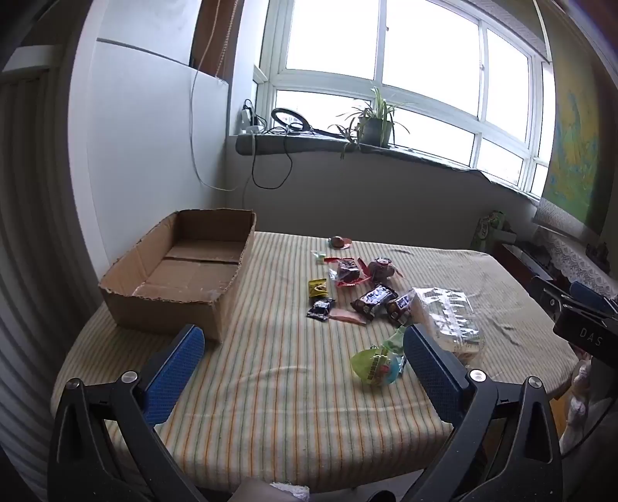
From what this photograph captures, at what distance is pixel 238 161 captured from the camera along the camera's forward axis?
782 millimetres

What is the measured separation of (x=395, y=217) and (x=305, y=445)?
865mm

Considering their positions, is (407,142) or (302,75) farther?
(407,142)

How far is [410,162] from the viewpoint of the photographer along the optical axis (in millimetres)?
774

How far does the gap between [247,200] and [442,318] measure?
76.5 centimetres

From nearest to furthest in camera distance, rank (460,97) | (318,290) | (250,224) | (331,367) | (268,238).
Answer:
1. (331,367)
2. (318,290)
3. (250,224)
4. (268,238)
5. (460,97)

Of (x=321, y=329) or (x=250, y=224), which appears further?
(x=250, y=224)

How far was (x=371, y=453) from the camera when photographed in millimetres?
145

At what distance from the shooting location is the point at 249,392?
192 mm

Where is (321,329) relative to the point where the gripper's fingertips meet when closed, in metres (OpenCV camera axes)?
(0.021, 0.053, 0.146)

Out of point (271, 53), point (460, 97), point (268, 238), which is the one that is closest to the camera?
point (268, 238)

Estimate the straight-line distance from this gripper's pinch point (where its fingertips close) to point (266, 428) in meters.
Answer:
0.121

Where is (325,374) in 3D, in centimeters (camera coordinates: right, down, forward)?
(2.1, 12.0, 22.1)

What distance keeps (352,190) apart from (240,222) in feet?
1.717

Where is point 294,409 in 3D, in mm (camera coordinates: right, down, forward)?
(-9, 138, 183)

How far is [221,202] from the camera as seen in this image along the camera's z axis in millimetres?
817

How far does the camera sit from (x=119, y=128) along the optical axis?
246 mm

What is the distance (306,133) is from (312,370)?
1.299 metres

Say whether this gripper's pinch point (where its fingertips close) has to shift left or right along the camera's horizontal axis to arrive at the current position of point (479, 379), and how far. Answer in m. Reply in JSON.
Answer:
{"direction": "right", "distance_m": 0.059}

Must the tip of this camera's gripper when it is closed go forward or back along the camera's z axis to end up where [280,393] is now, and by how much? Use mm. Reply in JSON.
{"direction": "forward", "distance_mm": 66}

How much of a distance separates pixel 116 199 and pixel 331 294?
376 mm

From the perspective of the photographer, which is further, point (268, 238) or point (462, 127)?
point (462, 127)

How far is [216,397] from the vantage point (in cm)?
18.1

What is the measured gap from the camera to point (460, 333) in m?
0.221

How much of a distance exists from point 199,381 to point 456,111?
79.55 inches

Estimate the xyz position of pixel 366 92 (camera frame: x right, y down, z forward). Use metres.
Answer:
(0.409, -1.078, 1.253)

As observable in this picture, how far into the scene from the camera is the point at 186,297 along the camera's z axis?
0.970 ft
